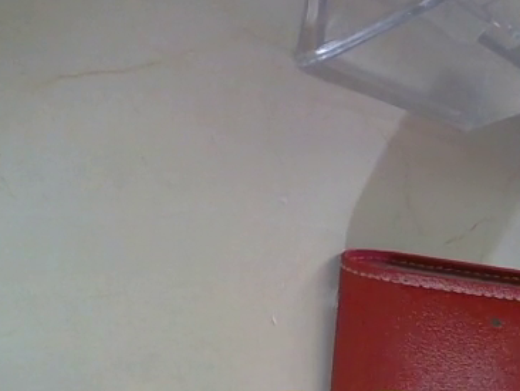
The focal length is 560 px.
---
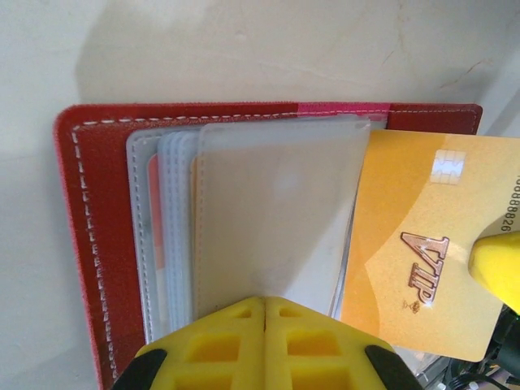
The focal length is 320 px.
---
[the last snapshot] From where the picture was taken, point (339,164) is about 4 in away.
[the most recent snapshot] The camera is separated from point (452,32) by 5 in.
